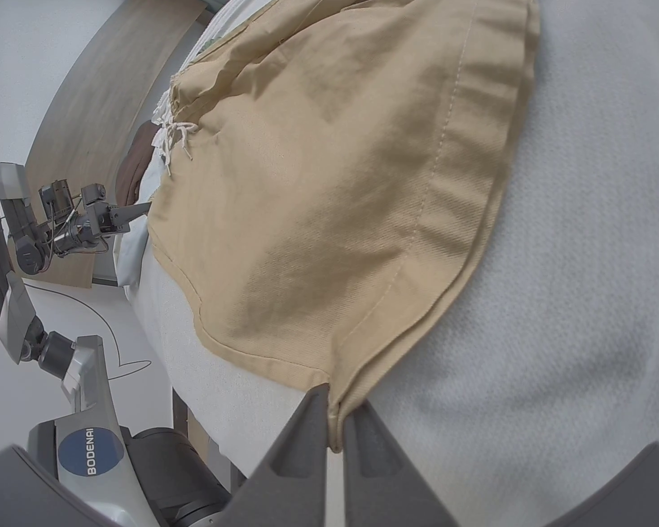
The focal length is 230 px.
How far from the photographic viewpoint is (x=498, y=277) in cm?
6.3

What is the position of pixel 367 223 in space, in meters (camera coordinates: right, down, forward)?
(0.013, -0.014, 0.079)

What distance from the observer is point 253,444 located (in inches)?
4.84

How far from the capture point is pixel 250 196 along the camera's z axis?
150 mm

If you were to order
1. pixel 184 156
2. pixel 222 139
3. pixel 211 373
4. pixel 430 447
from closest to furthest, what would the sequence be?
pixel 430 447 → pixel 211 373 → pixel 222 139 → pixel 184 156

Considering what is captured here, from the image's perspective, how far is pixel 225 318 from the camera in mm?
110

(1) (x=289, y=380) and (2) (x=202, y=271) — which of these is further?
(2) (x=202, y=271)

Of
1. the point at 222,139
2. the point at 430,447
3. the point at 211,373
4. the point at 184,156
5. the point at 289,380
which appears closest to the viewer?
the point at 430,447

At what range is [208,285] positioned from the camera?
17.1cm

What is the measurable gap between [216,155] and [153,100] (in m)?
1.058

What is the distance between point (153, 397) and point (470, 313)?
140.5 centimetres

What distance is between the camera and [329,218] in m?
0.080

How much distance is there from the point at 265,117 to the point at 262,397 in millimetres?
197

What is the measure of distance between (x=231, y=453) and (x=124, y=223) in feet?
1.224

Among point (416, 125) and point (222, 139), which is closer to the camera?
point (416, 125)

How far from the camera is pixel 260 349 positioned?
4.17 inches

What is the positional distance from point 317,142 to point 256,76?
0.434ft

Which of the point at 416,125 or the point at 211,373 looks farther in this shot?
the point at 211,373

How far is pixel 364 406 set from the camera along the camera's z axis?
0.235 ft

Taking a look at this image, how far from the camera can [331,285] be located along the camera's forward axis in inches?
3.53

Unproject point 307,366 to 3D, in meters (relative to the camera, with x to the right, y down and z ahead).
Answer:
(-0.010, 0.046, 0.098)

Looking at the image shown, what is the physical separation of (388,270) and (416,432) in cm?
6.1

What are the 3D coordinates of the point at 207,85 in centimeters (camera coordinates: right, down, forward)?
(-14.6, -21.1, 21.7)
